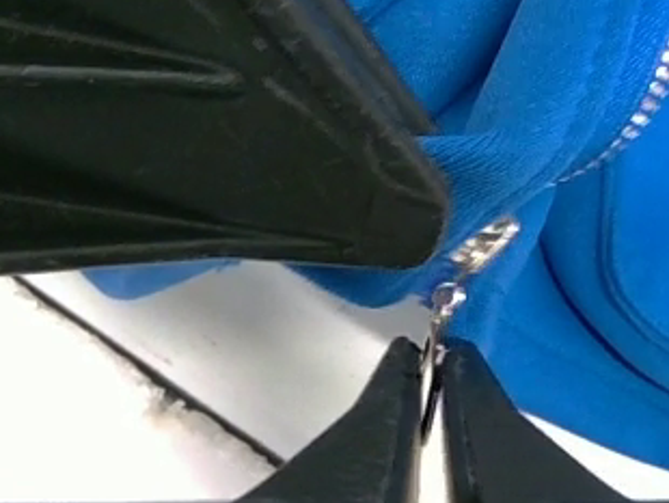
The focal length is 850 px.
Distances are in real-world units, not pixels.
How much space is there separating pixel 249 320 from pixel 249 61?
193 millimetres

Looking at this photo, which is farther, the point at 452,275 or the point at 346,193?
the point at 452,275

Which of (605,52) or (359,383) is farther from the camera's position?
(359,383)

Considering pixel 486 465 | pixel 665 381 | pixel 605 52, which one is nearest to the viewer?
pixel 486 465

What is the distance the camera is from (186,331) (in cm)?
28.5

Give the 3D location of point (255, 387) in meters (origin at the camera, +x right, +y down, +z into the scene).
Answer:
(-0.024, 0.043, 0.278)

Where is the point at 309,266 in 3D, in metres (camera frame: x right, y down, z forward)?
(-0.003, 0.002, 0.115)

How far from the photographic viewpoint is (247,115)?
0.317ft

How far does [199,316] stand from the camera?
11.20 inches

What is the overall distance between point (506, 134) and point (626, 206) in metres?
0.149

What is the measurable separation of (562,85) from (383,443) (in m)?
0.055

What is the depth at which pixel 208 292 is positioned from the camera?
28.5cm

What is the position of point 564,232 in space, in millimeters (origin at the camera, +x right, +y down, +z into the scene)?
(66, -6, 239)

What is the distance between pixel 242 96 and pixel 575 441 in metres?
0.194

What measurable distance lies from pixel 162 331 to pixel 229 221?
0.620 feet

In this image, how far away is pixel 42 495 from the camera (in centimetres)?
29.0

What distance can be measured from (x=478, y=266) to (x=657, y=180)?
132 millimetres

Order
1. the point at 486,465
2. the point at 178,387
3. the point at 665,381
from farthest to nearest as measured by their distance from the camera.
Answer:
the point at 178,387 → the point at 665,381 → the point at 486,465

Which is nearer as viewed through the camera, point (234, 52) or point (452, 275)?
point (234, 52)

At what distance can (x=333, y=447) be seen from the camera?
9.6 cm

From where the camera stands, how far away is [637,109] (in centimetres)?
11.9

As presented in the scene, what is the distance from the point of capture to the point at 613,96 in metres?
0.116

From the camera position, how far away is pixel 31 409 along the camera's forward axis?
293 millimetres
